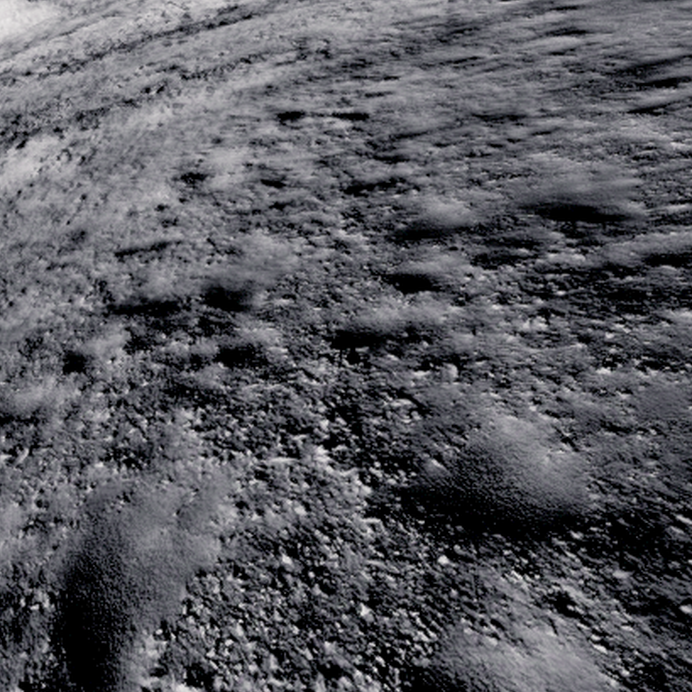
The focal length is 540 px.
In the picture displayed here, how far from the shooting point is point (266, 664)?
280 centimetres

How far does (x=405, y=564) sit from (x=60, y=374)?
502cm

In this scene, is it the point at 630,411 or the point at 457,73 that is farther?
the point at 457,73

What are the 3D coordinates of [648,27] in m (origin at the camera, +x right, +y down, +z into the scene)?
(5.69, -5.99, 10.61)

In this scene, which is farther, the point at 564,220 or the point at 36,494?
the point at 564,220

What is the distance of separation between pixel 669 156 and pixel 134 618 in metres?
7.11

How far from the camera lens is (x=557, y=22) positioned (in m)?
12.6

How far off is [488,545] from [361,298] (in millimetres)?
3210

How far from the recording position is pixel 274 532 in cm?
350

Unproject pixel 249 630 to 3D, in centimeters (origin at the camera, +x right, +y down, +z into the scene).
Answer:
(-55, 160, 299)

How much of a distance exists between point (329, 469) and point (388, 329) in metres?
1.72

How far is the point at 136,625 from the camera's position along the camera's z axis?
321 cm

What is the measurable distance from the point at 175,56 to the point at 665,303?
27917 mm

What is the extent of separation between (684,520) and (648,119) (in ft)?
21.2

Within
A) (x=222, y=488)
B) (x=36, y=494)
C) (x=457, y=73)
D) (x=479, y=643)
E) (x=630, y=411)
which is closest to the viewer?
(x=479, y=643)

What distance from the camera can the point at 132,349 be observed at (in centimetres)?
629

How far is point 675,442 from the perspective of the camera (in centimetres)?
325

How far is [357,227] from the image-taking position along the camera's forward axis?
7.35 metres

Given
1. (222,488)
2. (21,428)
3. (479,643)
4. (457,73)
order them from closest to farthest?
(479,643)
(222,488)
(21,428)
(457,73)

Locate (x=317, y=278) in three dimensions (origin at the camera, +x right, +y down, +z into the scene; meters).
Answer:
(-0.36, -0.80, 6.44)

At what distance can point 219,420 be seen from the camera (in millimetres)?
4668

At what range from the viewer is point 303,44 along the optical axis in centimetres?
1925

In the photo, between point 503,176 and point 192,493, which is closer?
point 192,493
